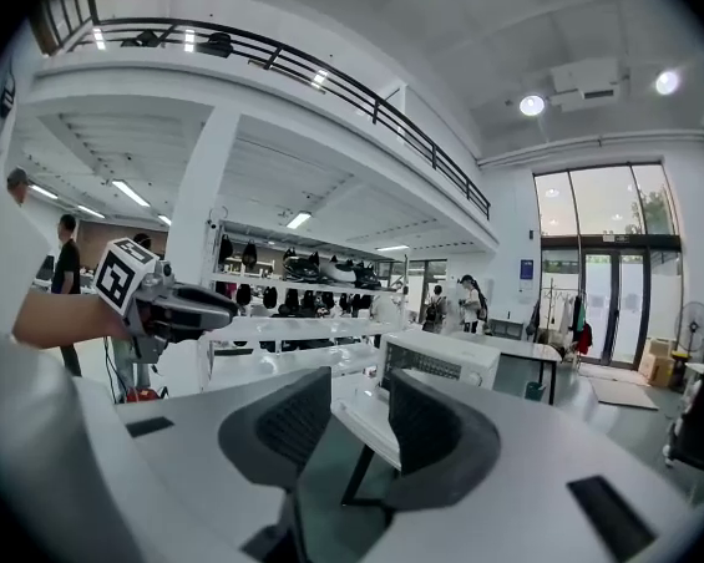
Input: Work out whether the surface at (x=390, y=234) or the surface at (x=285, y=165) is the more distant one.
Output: I think the surface at (x=390, y=234).
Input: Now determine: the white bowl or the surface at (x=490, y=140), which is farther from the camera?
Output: I don't see a white bowl.
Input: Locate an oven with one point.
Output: (x=447, y=360)
